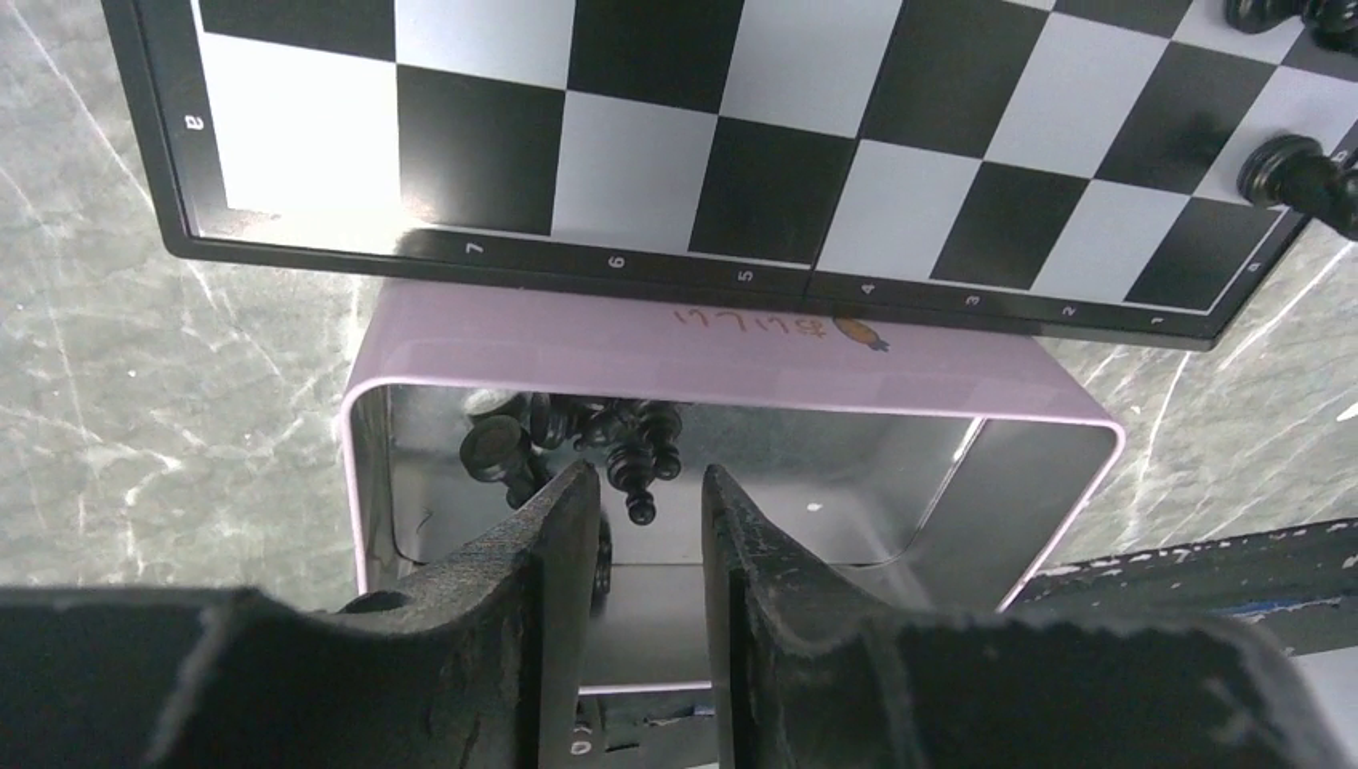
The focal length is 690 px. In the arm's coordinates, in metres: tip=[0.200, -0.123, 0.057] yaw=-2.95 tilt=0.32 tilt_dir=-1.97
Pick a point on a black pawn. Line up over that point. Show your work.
Black pawn: at (497, 449)
Spot straight below the gripper: (627, 369)
Gap right in the picture ≈ -0.037 m
Gap up in the picture ≈ -0.024 m
Picture right, in the arm's axes = (cos(yaw), sin(yaw)) = (cos(-2.95), sin(-2.95)) = (-0.982, -0.190)
Picture up, in the arm's axes = (-sin(yaw), cos(yaw)) = (0.190, -0.982)
Move = gap right × picture right + gap up × picture up = -0.037 × (-0.982, -0.190) + (-0.024) × (0.190, -0.982) = (0.032, 0.031) m
Target = tip + move = (0.200, -0.123) + (0.032, 0.031) = (0.232, -0.092) m
Distance to move = √(0.032² + 0.031²) = 0.045 m
Lined up before the move (within 0.02 m)? 0.045 ≥ 0.02, so no
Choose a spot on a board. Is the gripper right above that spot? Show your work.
Board: at (926, 161)
Spot straight below the gripper: (627, 369)
Gap right in the picture ≈ 0.069 m
Gap up in the picture ≈ 0.053 m
Picture right, in the arm's axes = (cos(yaw), sin(yaw)) = (cos(-2.95), sin(-2.95)) = (-0.982, -0.190)
Picture up, in the arm's axes = (-sin(yaw), cos(yaw)) = (0.190, -0.982)
Move = gap right × picture right + gap up × picture up = 0.069 × (-0.982, -0.190) + 0.053 × (0.190, -0.982) = (-0.058, -0.065) m
Target = tip + move = (0.200, -0.123) + (-0.058, -0.065) = (0.142, -0.188) m
Distance to move = √((-0.058)² + (-0.065)²) = 0.087 m
Lined up (within 0.02 m)? 0.087 ≥ 0.02, so no
